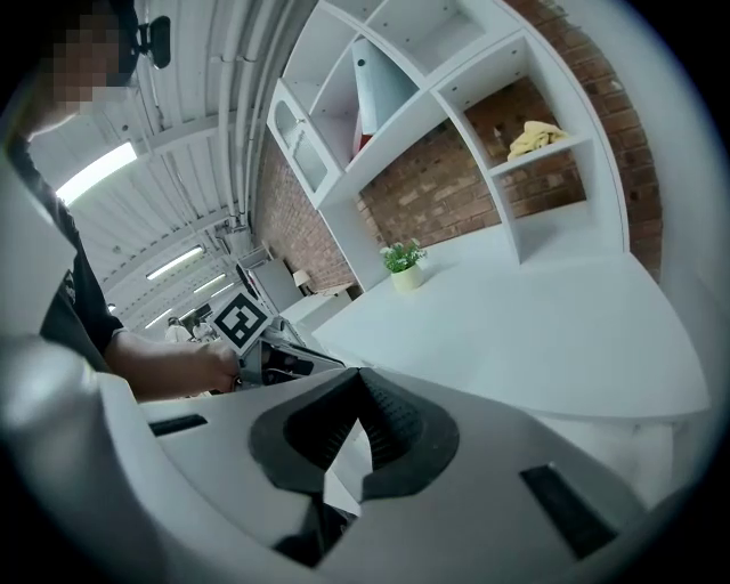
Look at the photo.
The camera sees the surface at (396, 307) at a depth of 57.1 centimetres.
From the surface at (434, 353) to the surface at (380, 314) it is 30.1 centimetres.
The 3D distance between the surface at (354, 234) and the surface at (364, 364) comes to 69.2 centimetres.
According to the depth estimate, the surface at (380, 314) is 58.9 centimetres from the camera.
